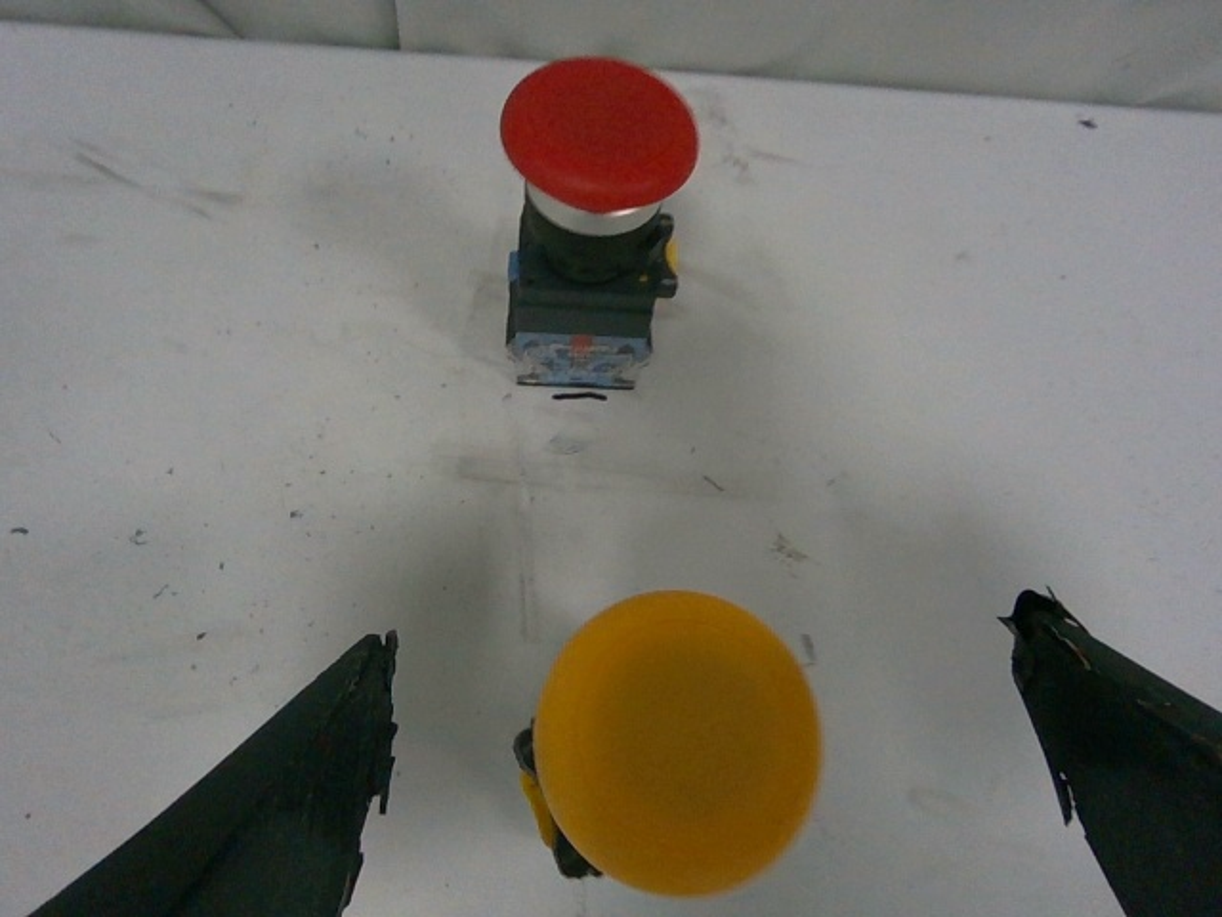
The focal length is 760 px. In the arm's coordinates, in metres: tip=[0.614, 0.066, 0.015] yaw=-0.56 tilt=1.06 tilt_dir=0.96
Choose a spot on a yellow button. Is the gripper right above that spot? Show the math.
Yellow button: pixel (674, 765)
Where the gripper would land: (667, 646)
Gap right in the picture ~ 0.002 m
Gap up in the picture ~ -0.016 m
Picture right, in the arm's axes = (cos(yaw), sin(yaw)) = (cos(-0.56), sin(-0.56)) = (0.847, -0.531)
Picture up, in the arm's axes = (-sin(yaw), cos(yaw)) = (0.531, 0.847)
Move = gap right * picture right + gap up * picture up = 0.002 * (0.847, -0.531) + (-0.016) * (0.531, 0.847) = (-0.007, -0.015) m
Goal = tip + move = (0.614, 0.066) + (-0.007, -0.015) = (0.607, 0.051) m
Length of the move = sqrt((-0.007)**2 + (-0.015)**2) = 0.017 m
Lined up (within 0.02 m)? 0.017 < 0.02, so yes
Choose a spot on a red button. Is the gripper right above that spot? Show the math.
Red button: pixel (594, 213)
Where the gripper would land: (667, 646)
Gap right in the picture ~ -0.011 m
Gap up in the picture ~ 0.085 m
Picture right, in the arm's axes = (cos(yaw), sin(yaw)) = (cos(-0.56), sin(-0.56)) = (0.847, -0.531)
Picture up, in the arm's axes = (-sin(yaw), cos(yaw)) = (0.531, 0.847)
Move = gap right * picture right + gap up * picture up = -0.011 * (0.847, -0.531) + 0.085 * (0.531, 0.847) = (0.036, 0.078) m
Goal = tip + move = (0.614, 0.066) + (0.036, 0.078) = (0.650, 0.144) m
Length of the move = sqrt(0.036**2 + 0.078**2) = 0.086 m
Lined up (within 0.02 m)? 0.086 >= 0.02, so no
